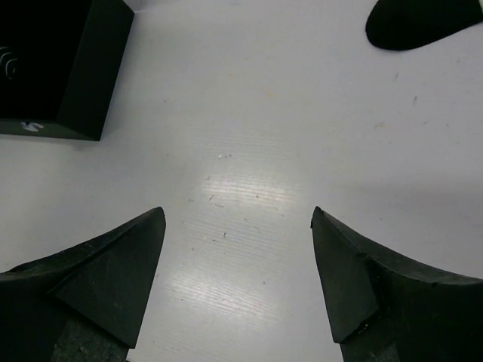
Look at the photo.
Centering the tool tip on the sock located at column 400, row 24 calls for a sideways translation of 19cm to the right.
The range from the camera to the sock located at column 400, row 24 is 35cm.
